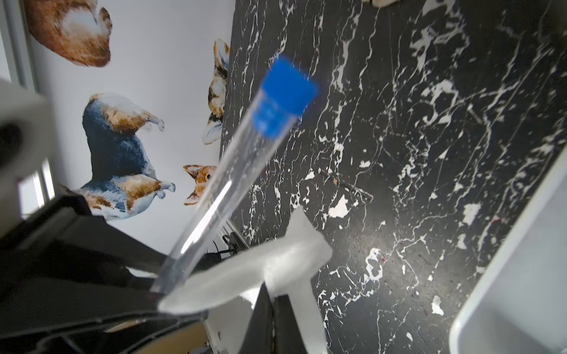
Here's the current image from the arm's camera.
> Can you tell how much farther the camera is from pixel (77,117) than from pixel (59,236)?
around 0.357 m
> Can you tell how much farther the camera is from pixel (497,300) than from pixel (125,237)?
around 0.065 m
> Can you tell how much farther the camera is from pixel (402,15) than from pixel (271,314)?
around 0.144 m
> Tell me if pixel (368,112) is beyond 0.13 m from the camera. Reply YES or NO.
YES
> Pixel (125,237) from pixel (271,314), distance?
around 0.093 m
